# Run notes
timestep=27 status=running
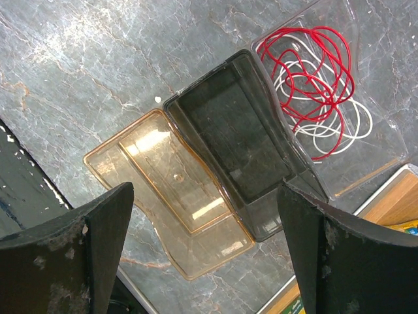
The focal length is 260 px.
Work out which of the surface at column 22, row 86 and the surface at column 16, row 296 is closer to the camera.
The surface at column 16, row 296 is nearer the lens.
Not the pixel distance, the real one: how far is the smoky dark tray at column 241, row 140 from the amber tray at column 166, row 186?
About 100 millimetres apart.
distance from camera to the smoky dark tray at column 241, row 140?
That's 281 millimetres.
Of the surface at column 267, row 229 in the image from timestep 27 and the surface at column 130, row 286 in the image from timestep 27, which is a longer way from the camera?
My answer is the surface at column 130, row 286 in the image from timestep 27.
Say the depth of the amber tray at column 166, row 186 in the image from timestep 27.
I'd say 293 millimetres.
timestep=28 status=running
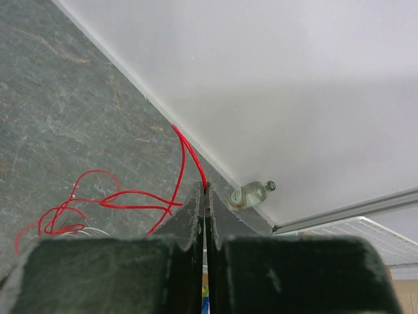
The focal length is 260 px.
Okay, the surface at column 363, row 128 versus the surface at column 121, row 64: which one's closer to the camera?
Looks like the surface at column 363, row 128.
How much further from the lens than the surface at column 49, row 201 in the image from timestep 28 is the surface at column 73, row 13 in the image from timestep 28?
It's 224 millimetres deeper.
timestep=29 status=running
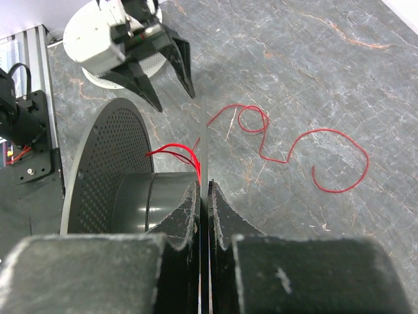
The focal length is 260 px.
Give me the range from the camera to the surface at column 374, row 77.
Roughly 450 millimetres from the viewpoint.
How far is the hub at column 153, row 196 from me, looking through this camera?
Roughly 175 millimetres.
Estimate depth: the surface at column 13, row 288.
The camera is 30 millimetres from the surface at column 13, row 288.
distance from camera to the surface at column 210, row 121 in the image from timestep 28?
Around 760 millimetres.
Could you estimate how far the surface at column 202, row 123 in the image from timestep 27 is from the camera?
Maybe 272 millimetres.
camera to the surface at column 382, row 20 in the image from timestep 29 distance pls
Roughly 497 millimetres.
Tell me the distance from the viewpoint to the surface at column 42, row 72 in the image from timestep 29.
It's 559 millimetres away.
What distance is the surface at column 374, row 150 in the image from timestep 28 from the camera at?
578 millimetres, roughly.
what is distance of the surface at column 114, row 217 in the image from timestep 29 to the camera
I'd say 167 millimetres.
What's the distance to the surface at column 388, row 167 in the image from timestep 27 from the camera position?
Around 304 millimetres.
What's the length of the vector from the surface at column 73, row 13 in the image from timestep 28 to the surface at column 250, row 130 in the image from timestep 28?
626 millimetres or so.
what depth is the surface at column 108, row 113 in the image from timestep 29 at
About 165 millimetres.
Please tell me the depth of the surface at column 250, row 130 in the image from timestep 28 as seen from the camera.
About 708 millimetres.
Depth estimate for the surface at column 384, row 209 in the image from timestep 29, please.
That's 365 millimetres.
